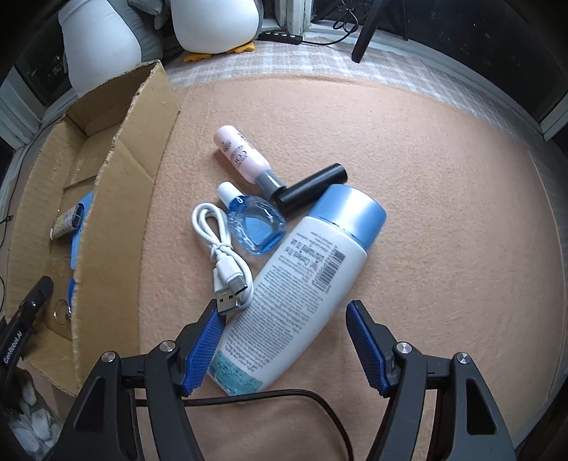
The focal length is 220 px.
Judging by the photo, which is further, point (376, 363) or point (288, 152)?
point (288, 152)

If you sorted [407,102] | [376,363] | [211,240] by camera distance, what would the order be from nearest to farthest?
[376,363] < [211,240] < [407,102]

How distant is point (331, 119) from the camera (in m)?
0.17

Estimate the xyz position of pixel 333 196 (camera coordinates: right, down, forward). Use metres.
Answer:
(0.028, -0.029, 0.122)

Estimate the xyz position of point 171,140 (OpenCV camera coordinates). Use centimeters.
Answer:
(-10.5, -9.8, 16.7)

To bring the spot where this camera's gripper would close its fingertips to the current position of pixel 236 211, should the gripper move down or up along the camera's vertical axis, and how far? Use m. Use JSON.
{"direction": "up", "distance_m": 0.059}

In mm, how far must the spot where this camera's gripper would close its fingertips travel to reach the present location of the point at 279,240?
42

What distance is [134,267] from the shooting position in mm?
125

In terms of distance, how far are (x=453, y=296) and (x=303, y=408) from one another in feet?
0.46

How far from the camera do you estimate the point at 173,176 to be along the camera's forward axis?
0.513ft

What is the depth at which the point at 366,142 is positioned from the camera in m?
0.17

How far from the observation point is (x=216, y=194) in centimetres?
15.2

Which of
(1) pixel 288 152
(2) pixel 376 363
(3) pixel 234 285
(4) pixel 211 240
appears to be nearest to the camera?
(2) pixel 376 363

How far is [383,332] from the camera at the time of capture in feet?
0.27

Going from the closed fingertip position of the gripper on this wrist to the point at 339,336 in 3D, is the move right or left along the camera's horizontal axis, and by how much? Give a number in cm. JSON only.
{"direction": "right", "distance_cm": 3.4}

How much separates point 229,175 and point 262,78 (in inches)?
5.39

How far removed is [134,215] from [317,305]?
131 mm

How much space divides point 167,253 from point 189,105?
16.0cm

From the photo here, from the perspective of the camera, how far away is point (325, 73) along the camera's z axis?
196mm

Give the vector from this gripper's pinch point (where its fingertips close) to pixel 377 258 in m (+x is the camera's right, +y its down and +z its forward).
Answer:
(0.062, -0.028, 0.012)

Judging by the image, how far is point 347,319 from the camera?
0.365 ft

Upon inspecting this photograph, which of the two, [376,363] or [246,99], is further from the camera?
[246,99]

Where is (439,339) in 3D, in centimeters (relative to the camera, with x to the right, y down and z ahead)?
(11.8, 7.1, 12.6)

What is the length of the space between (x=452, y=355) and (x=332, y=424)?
0.11 metres

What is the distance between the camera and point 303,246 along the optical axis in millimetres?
113

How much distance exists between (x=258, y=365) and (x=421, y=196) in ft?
0.57

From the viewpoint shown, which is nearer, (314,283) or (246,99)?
(314,283)
